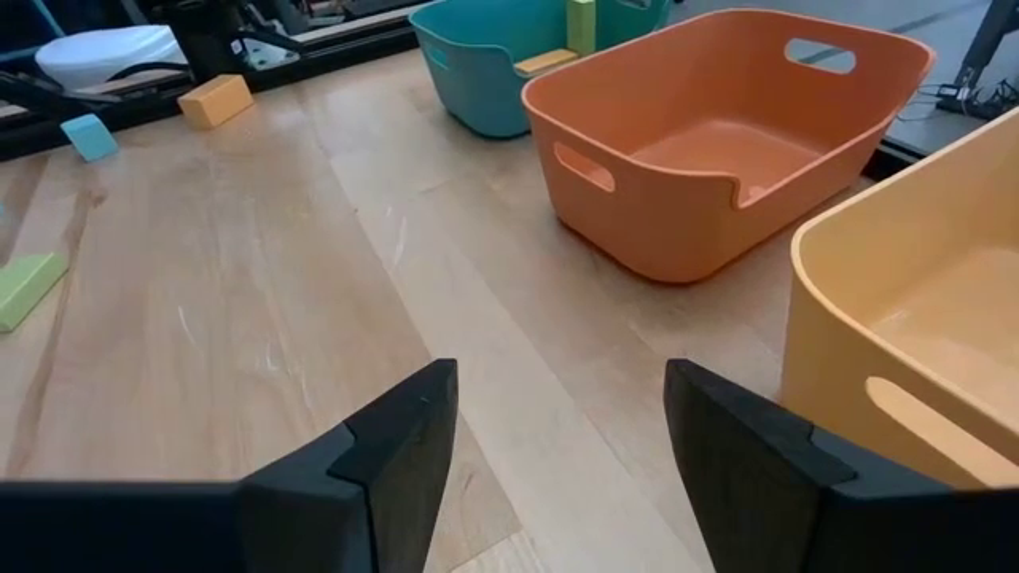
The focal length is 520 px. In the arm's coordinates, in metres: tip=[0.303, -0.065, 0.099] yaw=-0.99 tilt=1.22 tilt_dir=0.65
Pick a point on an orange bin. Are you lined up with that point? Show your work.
Orange bin: pixel (702, 134)
Where the gripper would land if it went straight down: below the picture
Gap right in the picture ≈ 0.115 m
Gap up in the picture ≈ 0.297 m
Picture right, in the arm's axes = (cos(yaw), sin(yaw)) = (cos(-0.99), sin(-0.99)) = (0.549, -0.836)
Picture up, in the arm's axes = (-sin(yaw), cos(yaw)) = (0.836, 0.549)
Move = gap right * picture right + gap up * picture up = 0.115 * (0.549, -0.836) + 0.297 * (0.836, 0.549) = (0.311, 0.067) m
Goal = tip + move = (0.303, -0.065) + (0.311, 0.067) = (0.614, 0.002) m
Distance to move = sqrt(0.311^2 + 0.067^2) = 0.318 m
Lined up (within 0.02 m)? 0.318 >= 0.02, so no
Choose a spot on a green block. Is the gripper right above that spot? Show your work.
Green block: pixel (29, 276)
Where the gripper would land if it went straight down: below the picture
Gap right in the picture ≈ -0.335 m
Gap up in the picture ≈ 0.179 m
Picture right, in the arm's axes = (cos(yaw), sin(yaw)) = (cos(-0.99), sin(-0.99)) = (0.549, -0.836)
Picture up, in the arm's axes = (-sin(yaw), cos(yaw)) = (0.836, 0.549)
Move = gap right * picture right + gap up * picture up = -0.335 * (0.549, -0.836) + 0.179 * (0.836, 0.549) = (-0.034, 0.378) m
Goal = tip + move = (0.303, -0.065) + (-0.034, 0.378) = (0.269, 0.313) m
Distance to move = sqrt((-0.034)^2 + 0.378^2) = 0.380 m
Lined up (within 0.02 m)? 0.380 >= 0.02, so no
